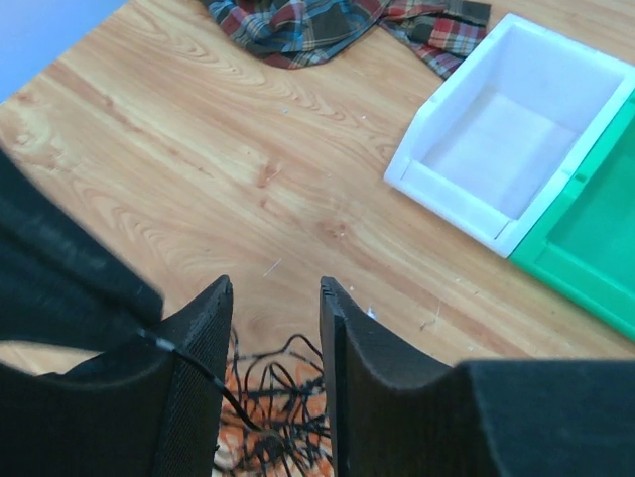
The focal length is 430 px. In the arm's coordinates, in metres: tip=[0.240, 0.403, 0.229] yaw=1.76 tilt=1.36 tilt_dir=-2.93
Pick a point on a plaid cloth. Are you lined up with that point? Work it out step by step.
Plaid cloth: at (293, 28)
Going straight down, the gripper lands at: (310, 386)
Gap right in the image: about -0.011 m
Gap up in the image: about 0.366 m
Image right, in the arm's axes = (cos(yaw), sin(yaw)) = (cos(1.76), sin(1.76)) = (-0.188, 0.982)
Image up, in the arm's axes = (-sin(yaw), cos(yaw)) = (-0.982, -0.188)
Move = gap right * image right + gap up * image up = -0.011 * (-0.188, 0.982) + 0.366 * (-0.982, -0.188) = (-0.357, -0.080) m
New position = tip + move = (0.240, 0.403) + (-0.357, -0.080) = (-0.117, 0.323) m
Length of the move = sqrt((-0.357)^2 + (-0.080)^2) = 0.366 m
Lined up (within 0.02 m)? 0.366 >= 0.02, so no
